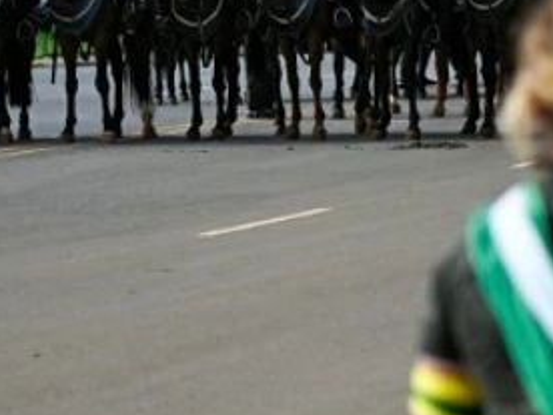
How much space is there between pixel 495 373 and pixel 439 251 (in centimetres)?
1431

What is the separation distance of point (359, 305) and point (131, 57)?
17.0 meters

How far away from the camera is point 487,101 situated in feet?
105

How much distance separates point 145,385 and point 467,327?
867 cm

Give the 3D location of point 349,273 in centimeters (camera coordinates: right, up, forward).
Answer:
(39, -35, 1741)

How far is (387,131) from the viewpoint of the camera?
31.9 meters

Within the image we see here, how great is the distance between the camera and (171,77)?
4091 centimetres

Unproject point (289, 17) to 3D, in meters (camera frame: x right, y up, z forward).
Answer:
(0.12, 1.79, 30.89)

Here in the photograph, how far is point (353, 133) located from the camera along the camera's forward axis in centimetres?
3242

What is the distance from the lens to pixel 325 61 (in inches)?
2191

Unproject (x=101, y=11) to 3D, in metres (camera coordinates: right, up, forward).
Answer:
(-1.66, 1.85, 30.98)

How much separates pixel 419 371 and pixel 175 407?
26.0ft

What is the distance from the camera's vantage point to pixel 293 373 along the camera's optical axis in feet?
43.6

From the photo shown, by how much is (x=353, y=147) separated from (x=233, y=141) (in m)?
1.89

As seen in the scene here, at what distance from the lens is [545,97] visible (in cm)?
420

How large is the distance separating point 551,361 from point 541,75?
1.23 ft

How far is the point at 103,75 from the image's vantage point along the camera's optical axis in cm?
3109

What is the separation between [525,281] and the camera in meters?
4.27
